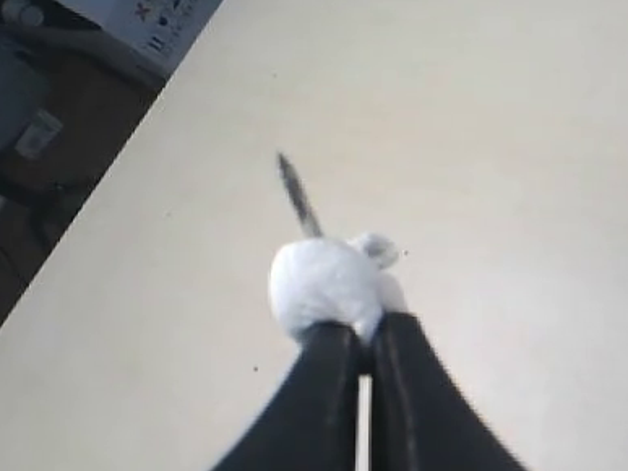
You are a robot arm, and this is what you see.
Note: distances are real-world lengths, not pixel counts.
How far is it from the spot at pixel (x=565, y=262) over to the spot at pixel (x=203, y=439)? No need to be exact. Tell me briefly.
roughly 11 inches

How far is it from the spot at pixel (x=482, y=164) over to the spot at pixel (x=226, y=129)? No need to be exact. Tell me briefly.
roughly 13 inches

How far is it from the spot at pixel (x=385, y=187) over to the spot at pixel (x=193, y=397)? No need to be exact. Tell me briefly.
roughly 8 inches

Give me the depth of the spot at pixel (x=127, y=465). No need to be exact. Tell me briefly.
23 inches from the camera.

